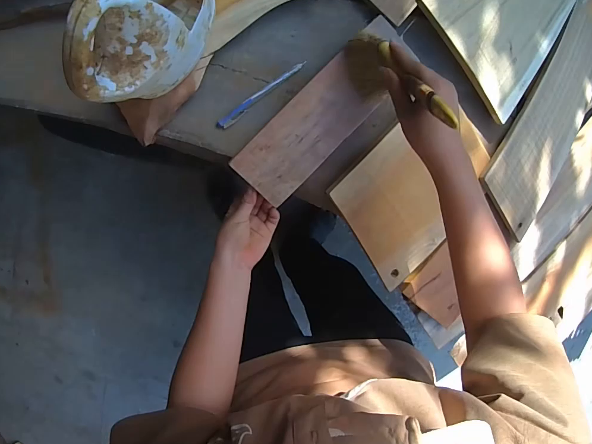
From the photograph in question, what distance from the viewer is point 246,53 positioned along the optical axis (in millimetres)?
418

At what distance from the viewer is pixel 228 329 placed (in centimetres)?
42.8

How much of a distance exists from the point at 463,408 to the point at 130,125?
0.463 metres

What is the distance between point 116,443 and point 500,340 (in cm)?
39.0

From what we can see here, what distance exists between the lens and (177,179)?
1.104m

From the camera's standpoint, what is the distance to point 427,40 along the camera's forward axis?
0.455 metres

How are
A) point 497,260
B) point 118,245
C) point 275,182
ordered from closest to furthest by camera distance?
1. point 497,260
2. point 275,182
3. point 118,245

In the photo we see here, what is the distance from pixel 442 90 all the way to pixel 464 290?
0.205 m

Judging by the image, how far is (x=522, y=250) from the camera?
23.15 inches

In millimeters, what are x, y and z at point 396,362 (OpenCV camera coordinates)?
(156, 209, 507)

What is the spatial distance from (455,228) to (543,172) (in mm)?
321

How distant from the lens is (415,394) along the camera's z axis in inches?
11.20

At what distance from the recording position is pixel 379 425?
0.712 feet

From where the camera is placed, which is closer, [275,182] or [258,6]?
[258,6]

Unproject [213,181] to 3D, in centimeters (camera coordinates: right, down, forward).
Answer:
(-25.4, -12.8, 111.3)

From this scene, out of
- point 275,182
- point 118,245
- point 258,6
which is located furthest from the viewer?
point 118,245

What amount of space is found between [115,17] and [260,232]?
34.6 centimetres

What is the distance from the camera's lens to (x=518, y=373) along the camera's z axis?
241mm

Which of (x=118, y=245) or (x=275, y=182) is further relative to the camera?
(x=118, y=245)

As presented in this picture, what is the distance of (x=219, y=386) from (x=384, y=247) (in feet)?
0.935

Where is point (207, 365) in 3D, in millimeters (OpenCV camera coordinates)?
(-99, 170, 398)

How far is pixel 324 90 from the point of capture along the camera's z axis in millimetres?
425
